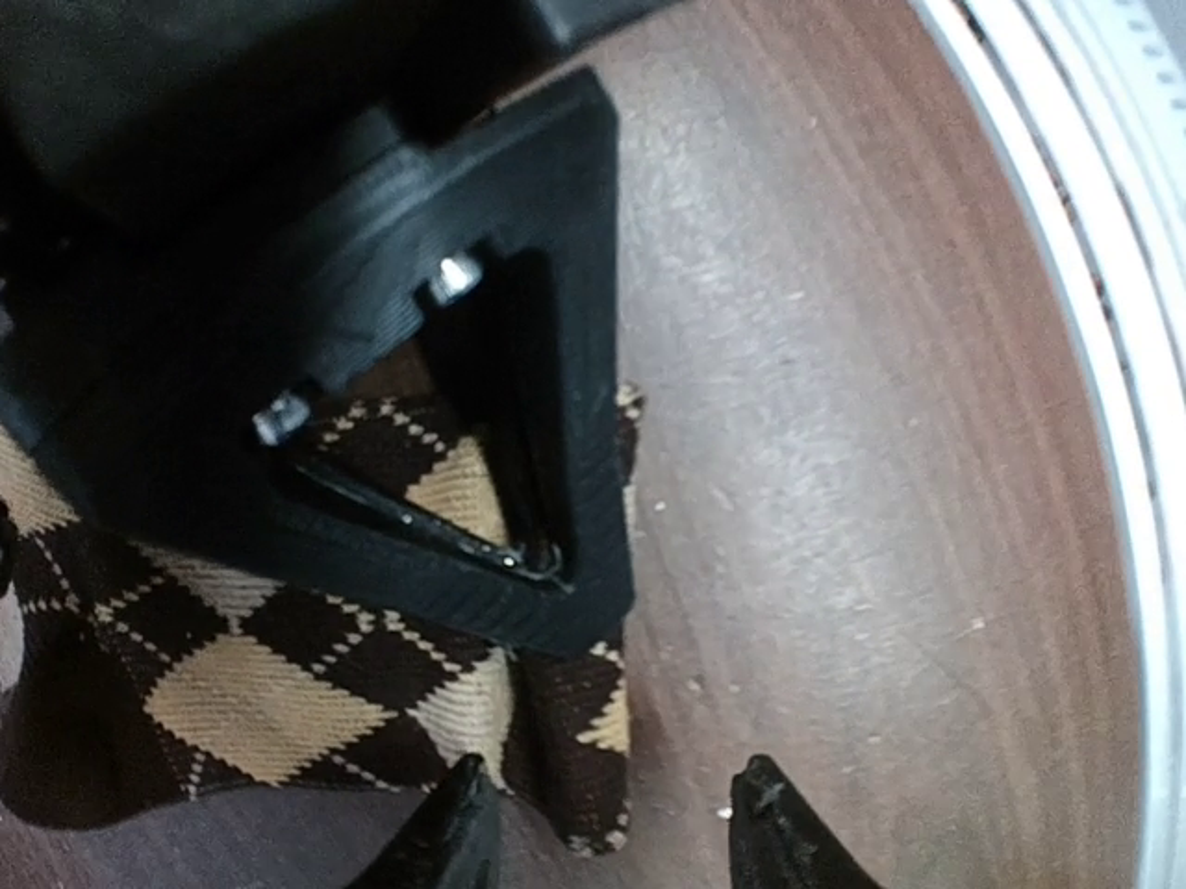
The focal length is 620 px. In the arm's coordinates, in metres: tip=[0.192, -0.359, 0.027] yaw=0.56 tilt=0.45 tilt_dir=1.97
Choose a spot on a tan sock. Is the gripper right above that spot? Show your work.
Tan sock: at (241, 686)
Where the gripper would land: (613, 773)
Offset right in the picture ≈ -0.071 m
Offset up in the picture ≈ 0.009 m
Picture right, in the arm's axes = (cos(yaw), sin(yaw)) = (cos(0.56), sin(0.56)) = (0.847, 0.531)
Picture up, in the arm's axes = (-sin(yaw), cos(yaw)) = (-0.531, 0.847)
Move = offset right * picture right + offset up * picture up = -0.071 * (0.847, 0.531) + 0.009 * (-0.531, 0.847) = (-0.065, -0.030) m
Target = tip + move = (0.192, -0.359) + (-0.065, -0.030) = (0.127, -0.389) m
Length of the move = sqrt((-0.065)^2 + (-0.030)^2) = 0.072 m
Lined up (within 0.02 m)? 0.072 >= 0.02, so no
